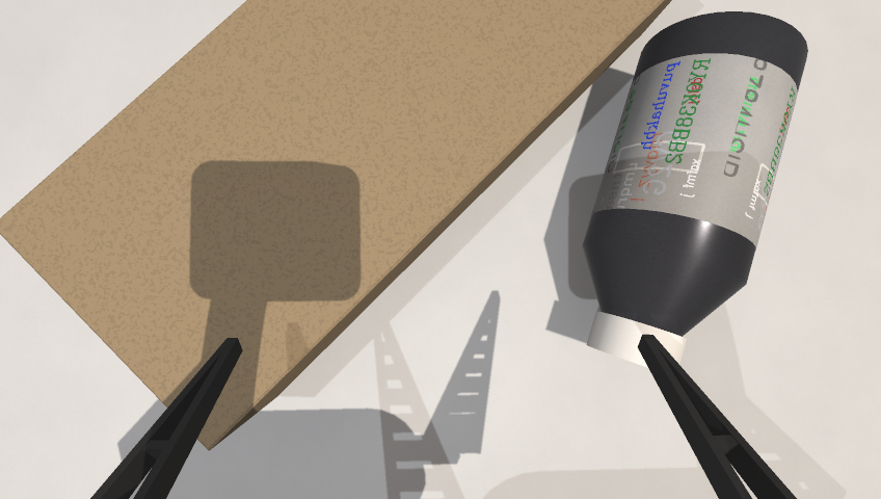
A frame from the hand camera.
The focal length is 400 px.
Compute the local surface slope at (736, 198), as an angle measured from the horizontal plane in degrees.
approximately 8°
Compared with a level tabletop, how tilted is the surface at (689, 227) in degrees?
approximately 17°
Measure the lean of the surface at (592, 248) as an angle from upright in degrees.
approximately 3°
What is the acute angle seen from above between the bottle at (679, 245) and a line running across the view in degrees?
approximately 72°
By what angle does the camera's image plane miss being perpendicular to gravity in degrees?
approximately 5°
